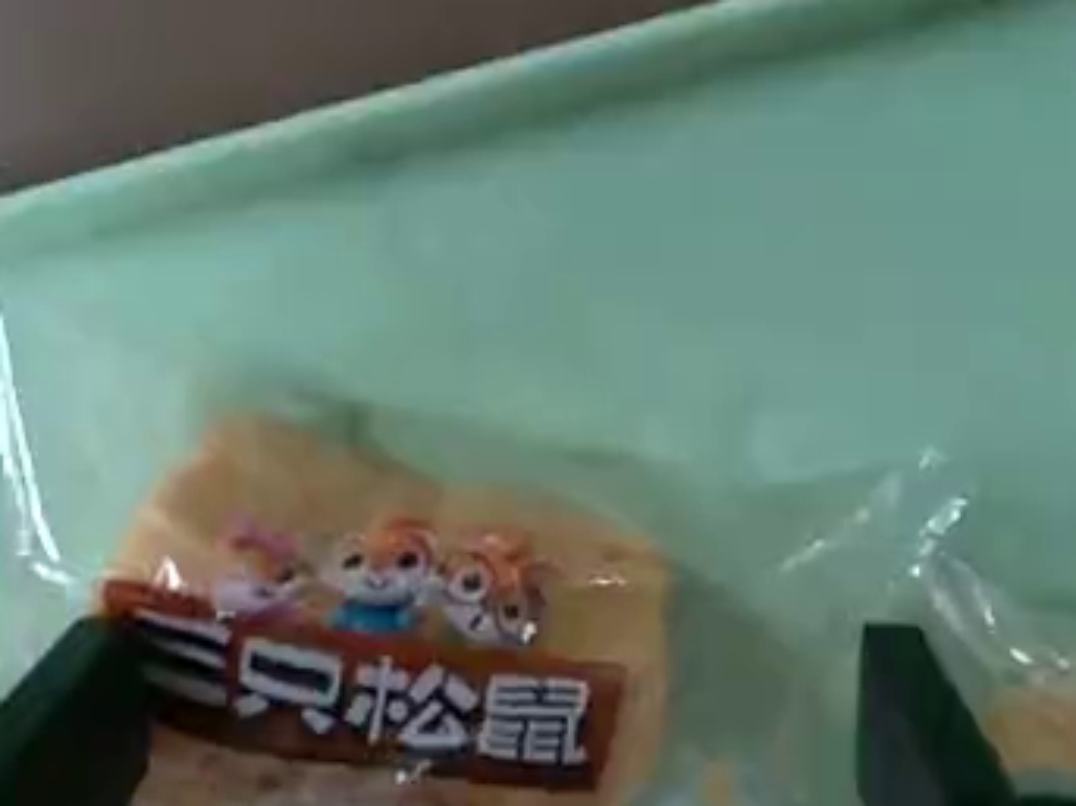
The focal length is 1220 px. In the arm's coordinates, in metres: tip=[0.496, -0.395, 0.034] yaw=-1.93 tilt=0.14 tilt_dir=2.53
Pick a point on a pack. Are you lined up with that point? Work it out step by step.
Pack: pixel (387, 685)
Where the gripper would land: (508, 640)
Offset right in the picture ≈ -0.013 m
Offset up in the picture ≈ 0.003 m
Picture right, in the arm's axes = (cos(yaw), sin(yaw)) = (cos(-1.93), sin(-1.93)) = (-0.352, -0.936)
Picture up, in the arm's axes = (-sin(yaw), cos(yaw)) = (0.936, -0.352)
Move = offset right × picture right + offset up × picture up = -0.013 × (-0.352, -0.936) + 0.003 × (0.936, -0.352) = (0.007, 0.011) m
Goal = tip + move = (0.496, -0.395) + (0.007, 0.011) = (0.503, -0.384) m
Length of the move = √(0.007² + 0.011²) = 0.013 m
Lined up (within 0.02 m)? 0.013 < 0.02, so yes
